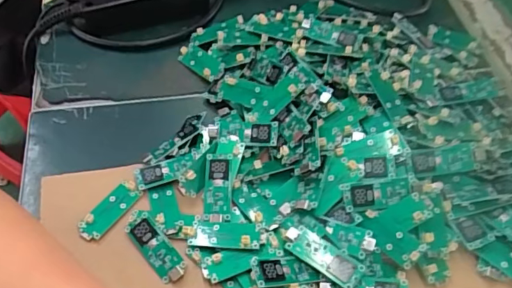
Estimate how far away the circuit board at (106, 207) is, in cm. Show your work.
Edges: (82, 237), (134, 184)
True size ≈ 5.2 cm
Size in pixels = √((134 - 82)² + (237 - 184)²) = 74 px
Focal length ≈ 470 px
Distance = focal length × true size / size in pixels = 470 × 5.2 / 74 = 33.0 cm
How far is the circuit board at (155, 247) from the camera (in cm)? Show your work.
Edges: (131, 215), (180, 278)
True size ≈ 5.3 cm
Size in pixels = √((180 - 131)² + (278 - 215)²) = 80 px
Distance = focal length × true size / size in pixels = 470 × 5.3 / 80 = 31.1 cm
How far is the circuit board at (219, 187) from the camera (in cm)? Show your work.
Edges: (217, 156), (215, 219)
True size ≈ 4.4 cm
Size in pixels = √((217 - 215)² + (219 - 156)²) = 63 px
Distance = focal length × true size / size in pixels = 470 × 4.4 / 63 = 32.8 cm
